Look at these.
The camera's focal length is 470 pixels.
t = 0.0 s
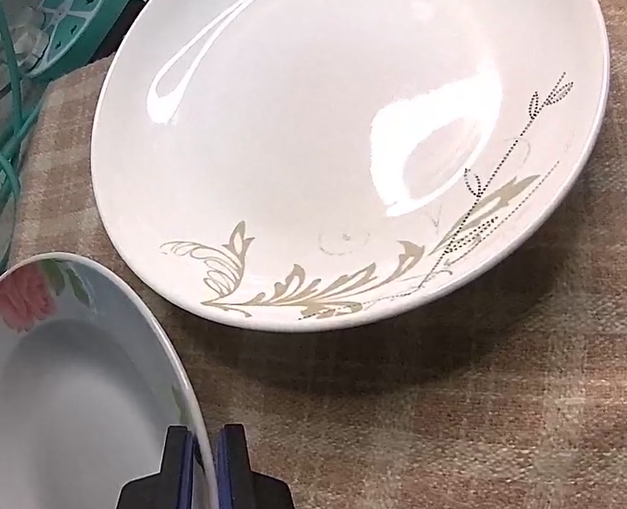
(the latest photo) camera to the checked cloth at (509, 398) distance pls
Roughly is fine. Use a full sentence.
The range from the camera to the checked cloth at (509, 398) is 12 centimeters.

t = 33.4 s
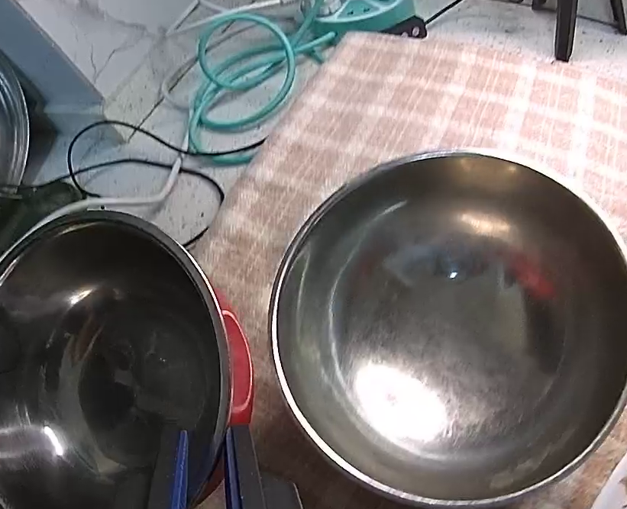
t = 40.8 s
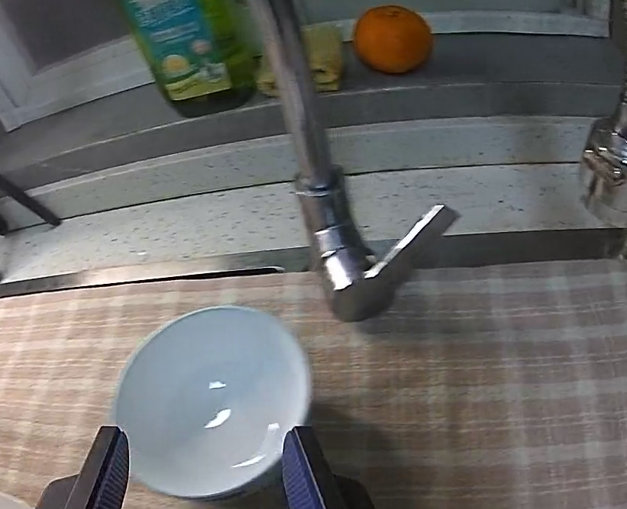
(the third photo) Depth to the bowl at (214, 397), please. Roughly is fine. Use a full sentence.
The bowl at (214, 397) appears at a camera distance of 25 centimeters.

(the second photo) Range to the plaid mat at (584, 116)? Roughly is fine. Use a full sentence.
The camera is separated from the plaid mat at (584, 116) by 27 centimeters.

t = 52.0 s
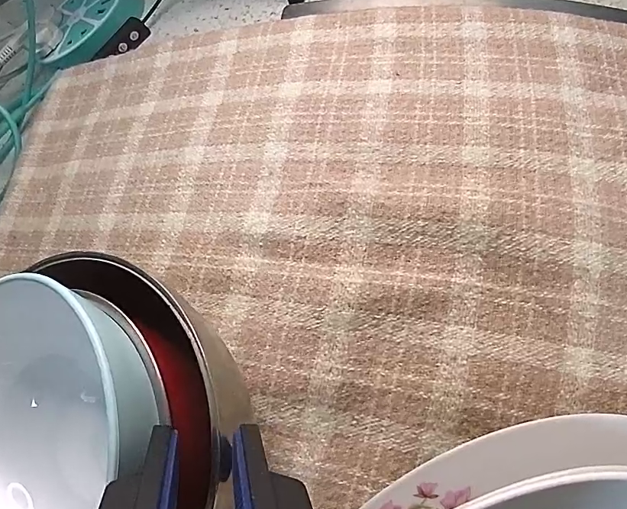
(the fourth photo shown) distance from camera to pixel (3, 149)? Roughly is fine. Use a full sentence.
From the lens, pixel (3, 149) is about 36 centimeters away.

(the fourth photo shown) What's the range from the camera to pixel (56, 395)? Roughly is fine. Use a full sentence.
As far as I can tell, pixel (56, 395) is 14 centimeters from the camera.

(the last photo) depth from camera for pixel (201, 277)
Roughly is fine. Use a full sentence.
Pixel (201, 277) has a depth from the camera of 21 centimeters.

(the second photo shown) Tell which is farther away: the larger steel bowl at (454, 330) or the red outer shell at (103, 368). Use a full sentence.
Of the two, the larger steel bowl at (454, 330) and the red outer shell at (103, 368), the farther is the larger steel bowl.

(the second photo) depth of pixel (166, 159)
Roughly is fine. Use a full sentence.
The distance between the lens and pixel (166, 159) is 42 centimeters.

